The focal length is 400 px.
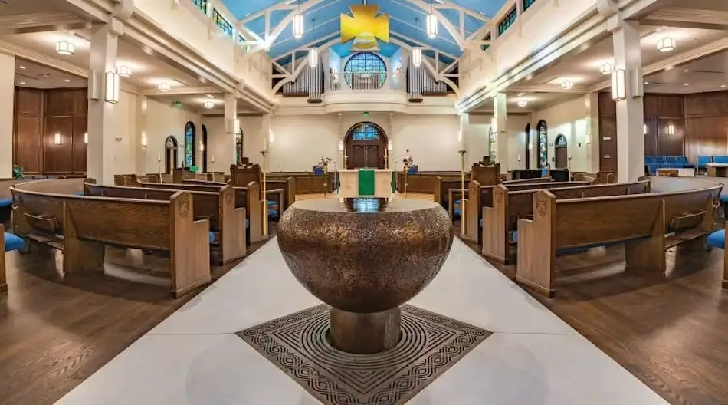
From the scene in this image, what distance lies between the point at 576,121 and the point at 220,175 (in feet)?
38.8

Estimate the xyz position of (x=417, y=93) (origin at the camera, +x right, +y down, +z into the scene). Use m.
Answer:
(2.07, -4.24, 15.37)

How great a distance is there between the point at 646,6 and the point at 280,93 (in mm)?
12677

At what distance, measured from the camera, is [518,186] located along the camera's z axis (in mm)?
5289

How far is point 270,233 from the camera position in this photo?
6.05 metres

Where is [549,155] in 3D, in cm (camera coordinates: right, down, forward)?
(690, -176, 1477)

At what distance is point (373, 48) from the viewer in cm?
1052

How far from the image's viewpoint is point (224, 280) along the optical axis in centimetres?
342

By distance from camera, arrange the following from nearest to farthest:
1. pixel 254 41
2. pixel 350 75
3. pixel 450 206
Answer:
pixel 450 206
pixel 254 41
pixel 350 75

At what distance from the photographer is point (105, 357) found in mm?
1998

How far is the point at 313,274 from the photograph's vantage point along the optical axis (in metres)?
1.86

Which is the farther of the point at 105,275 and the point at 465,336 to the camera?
the point at 105,275

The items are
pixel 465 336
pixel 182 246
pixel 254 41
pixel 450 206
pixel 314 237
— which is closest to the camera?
pixel 314 237

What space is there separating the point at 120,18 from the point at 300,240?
565 cm

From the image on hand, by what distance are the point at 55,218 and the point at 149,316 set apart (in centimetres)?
197

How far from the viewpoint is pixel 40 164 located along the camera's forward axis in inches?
404

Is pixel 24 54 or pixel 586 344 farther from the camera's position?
pixel 24 54

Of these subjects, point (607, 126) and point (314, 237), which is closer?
point (314, 237)

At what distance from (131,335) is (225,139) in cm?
1526

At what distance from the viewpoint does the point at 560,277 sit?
3510 mm

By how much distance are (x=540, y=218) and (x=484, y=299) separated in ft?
2.68

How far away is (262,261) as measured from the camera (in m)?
4.10

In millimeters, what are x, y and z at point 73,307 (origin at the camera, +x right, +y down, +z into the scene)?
(-2012, 726, 2746)
